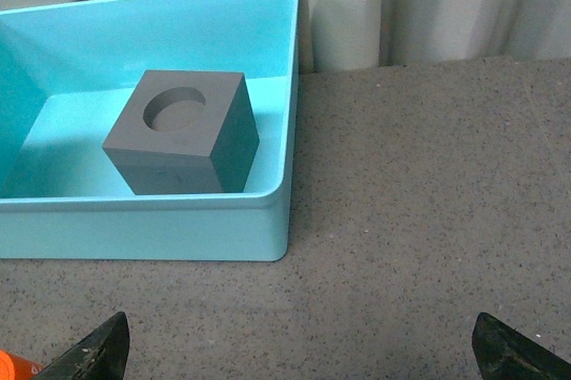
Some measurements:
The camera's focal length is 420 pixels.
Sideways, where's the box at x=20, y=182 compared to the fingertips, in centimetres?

left 25.2

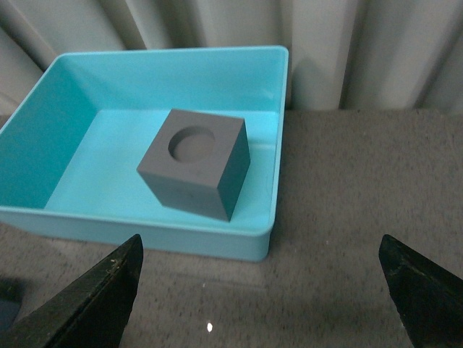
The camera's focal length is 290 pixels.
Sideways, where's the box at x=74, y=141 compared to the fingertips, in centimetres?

left 24.4

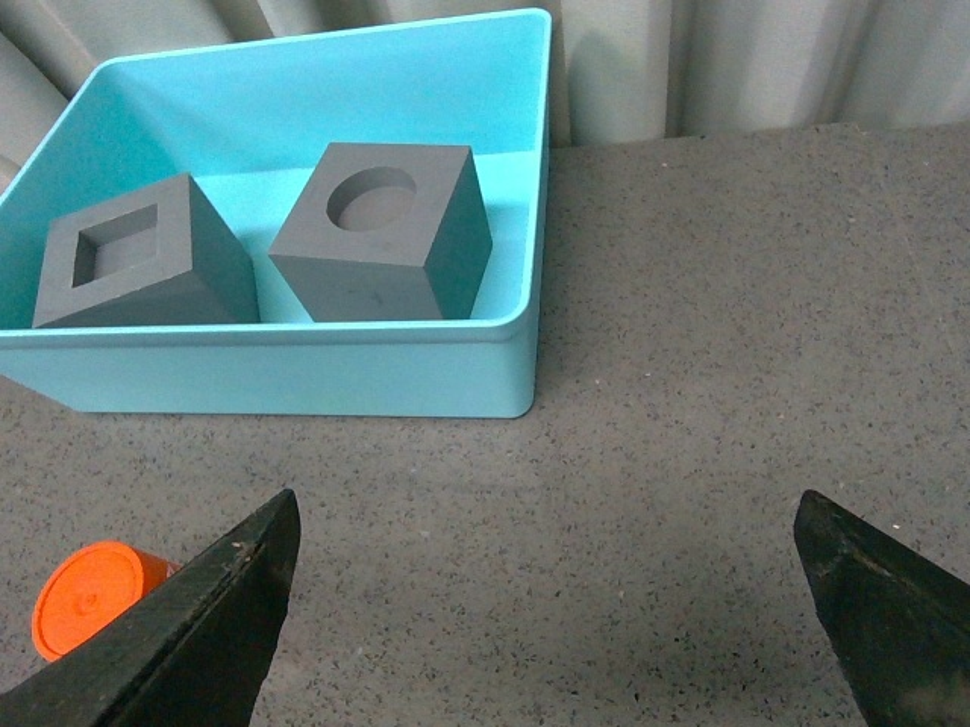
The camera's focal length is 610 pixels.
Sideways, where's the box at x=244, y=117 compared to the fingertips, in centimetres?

left 18.8

